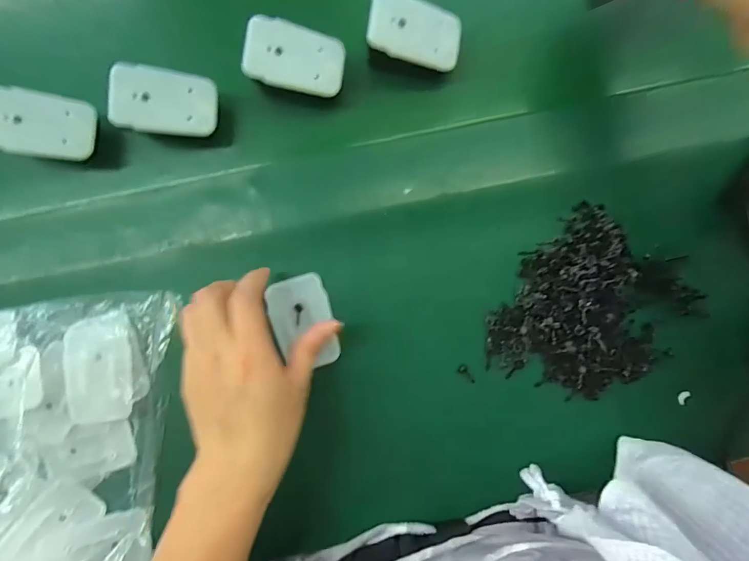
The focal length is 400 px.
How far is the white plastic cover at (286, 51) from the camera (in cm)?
28.5
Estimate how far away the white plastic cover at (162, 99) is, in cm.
28.5
